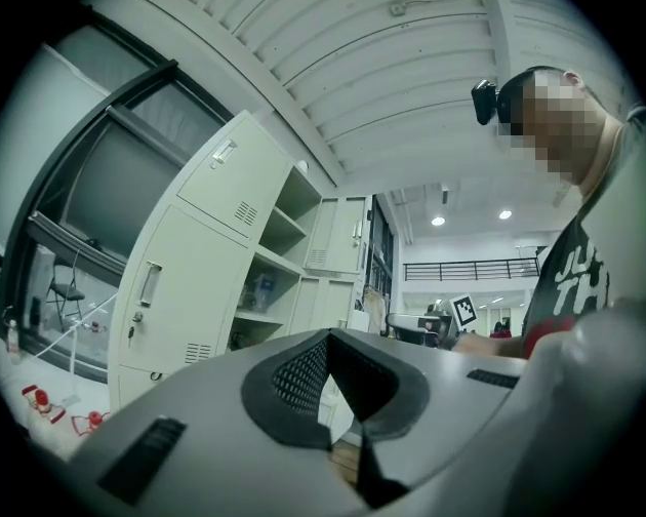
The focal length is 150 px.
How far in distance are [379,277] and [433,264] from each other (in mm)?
3380

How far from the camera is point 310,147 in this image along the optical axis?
1435mm

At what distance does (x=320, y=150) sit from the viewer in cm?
147.5

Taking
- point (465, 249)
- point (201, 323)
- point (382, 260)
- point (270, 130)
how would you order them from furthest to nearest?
point (465, 249) > point (382, 260) > point (270, 130) > point (201, 323)

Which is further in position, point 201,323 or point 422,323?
point 201,323

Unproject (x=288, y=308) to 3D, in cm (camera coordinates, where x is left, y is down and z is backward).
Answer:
(15.8, 23.0, -69.0)

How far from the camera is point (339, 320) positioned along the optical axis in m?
0.555

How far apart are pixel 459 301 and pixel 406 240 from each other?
750.7 centimetres

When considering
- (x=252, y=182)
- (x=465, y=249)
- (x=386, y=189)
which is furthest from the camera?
(x=465, y=249)

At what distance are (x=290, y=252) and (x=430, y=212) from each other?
6.259m

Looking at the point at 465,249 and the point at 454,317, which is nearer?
the point at 454,317

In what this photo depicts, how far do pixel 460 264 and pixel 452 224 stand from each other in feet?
5.588

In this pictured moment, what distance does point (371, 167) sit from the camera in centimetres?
171.4

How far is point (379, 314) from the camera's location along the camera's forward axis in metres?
2.563

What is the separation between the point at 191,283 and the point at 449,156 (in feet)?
7.443

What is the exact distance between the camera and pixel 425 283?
587.9 cm

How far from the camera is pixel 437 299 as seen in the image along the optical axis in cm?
571.9

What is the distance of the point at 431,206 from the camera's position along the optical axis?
15.930ft

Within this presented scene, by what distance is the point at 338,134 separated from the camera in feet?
4.616

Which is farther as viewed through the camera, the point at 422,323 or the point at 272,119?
the point at 272,119

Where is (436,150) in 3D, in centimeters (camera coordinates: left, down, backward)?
(-122.1, -116.4, -124.2)

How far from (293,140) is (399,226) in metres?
5.684

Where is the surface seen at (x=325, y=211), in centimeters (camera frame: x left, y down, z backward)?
(-1.4, -25.5, -82.6)
